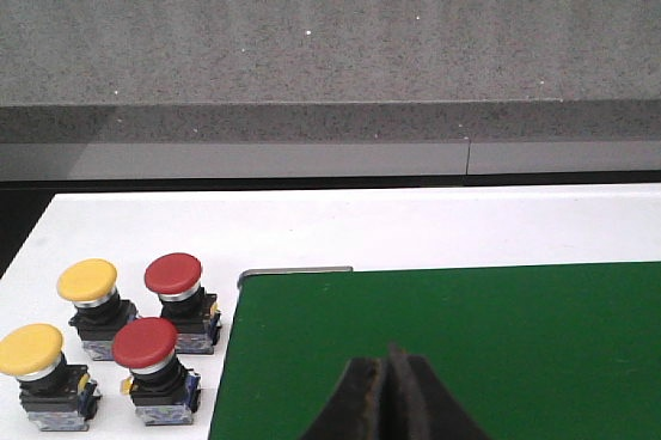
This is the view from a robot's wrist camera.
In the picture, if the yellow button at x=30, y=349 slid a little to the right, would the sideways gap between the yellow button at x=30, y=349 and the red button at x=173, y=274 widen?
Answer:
no
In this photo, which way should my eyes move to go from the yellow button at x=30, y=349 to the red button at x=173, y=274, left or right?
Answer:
right
